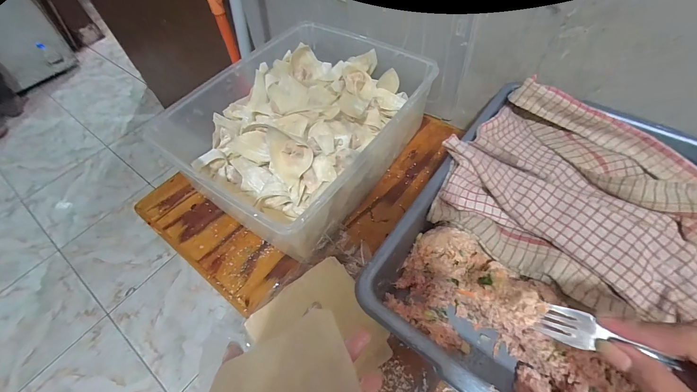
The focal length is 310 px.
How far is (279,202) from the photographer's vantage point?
0.438 metres

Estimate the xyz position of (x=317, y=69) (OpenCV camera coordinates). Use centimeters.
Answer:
(-5.7, -23.0, 55.8)

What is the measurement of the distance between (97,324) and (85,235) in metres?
0.369

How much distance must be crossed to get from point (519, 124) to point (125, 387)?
123.8cm

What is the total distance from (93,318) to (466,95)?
134.1 cm

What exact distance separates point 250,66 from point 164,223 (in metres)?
0.288

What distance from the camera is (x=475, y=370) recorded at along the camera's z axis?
34.1 centimetres

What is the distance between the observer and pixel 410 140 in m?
0.541

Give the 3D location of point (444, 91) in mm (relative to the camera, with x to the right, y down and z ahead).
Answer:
(161, -175, 514)

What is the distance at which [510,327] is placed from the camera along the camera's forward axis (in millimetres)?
320

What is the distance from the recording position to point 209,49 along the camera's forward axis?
1.241 metres

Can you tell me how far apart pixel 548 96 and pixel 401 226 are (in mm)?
261

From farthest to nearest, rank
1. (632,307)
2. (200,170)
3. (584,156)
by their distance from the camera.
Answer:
(200,170) → (584,156) → (632,307)

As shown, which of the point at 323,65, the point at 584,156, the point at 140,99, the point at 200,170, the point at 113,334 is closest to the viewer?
the point at 584,156

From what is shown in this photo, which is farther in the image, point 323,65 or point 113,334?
point 113,334

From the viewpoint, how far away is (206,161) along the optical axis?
0.484 meters

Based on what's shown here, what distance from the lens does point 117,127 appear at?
154.2cm

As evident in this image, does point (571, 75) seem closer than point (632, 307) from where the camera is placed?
No

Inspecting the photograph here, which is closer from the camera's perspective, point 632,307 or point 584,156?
point 632,307

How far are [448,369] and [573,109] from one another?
1.136ft

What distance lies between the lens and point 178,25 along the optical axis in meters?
1.083

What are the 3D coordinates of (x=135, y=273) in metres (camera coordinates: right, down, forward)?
(-0.791, 0.287, 1.141)

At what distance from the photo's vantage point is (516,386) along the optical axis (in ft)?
1.072
